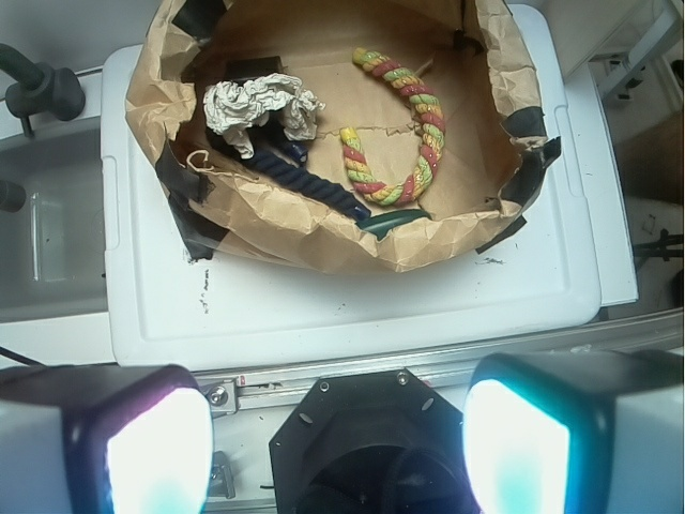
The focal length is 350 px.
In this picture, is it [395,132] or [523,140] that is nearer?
[523,140]

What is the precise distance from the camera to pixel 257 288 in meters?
0.296

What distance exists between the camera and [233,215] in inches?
7.62

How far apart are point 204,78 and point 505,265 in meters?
0.299

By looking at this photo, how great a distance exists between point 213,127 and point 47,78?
0.701 ft

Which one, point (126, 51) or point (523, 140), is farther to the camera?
point (126, 51)

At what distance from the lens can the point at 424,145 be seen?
0.946 feet

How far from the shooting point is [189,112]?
210 mm

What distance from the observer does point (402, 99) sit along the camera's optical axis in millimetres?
306

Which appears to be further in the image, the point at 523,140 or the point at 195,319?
the point at 195,319

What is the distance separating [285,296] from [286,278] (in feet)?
0.047

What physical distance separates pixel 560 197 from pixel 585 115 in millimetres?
83

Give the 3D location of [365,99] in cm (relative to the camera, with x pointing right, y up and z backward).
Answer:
(3.6, 14.4, -30.9)

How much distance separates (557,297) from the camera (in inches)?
11.35

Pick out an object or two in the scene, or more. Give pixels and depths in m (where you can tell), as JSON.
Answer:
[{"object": "multicolored rope", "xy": [432, 124]}, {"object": "paper basin", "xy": [321, 230], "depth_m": 0.185}]

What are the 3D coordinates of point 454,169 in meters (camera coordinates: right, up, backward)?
(0.109, 0.078, -0.297)

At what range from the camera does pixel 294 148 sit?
0.962 ft

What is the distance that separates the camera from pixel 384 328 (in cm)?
29.1
